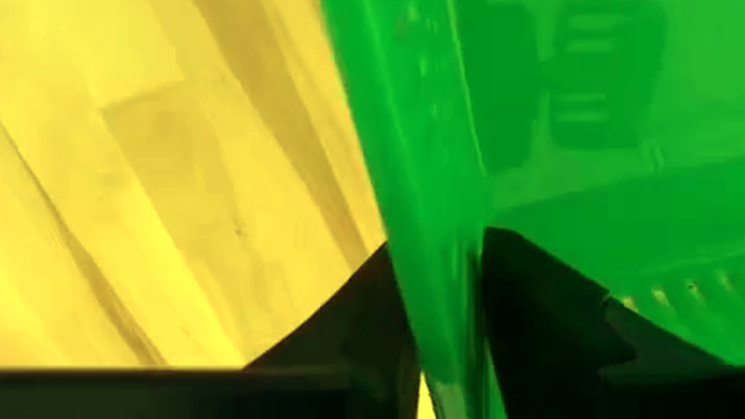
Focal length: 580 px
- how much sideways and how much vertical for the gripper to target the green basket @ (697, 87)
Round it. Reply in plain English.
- Needs 3 inches to the right and 0 inches up to point at the green basket @ (697, 87).
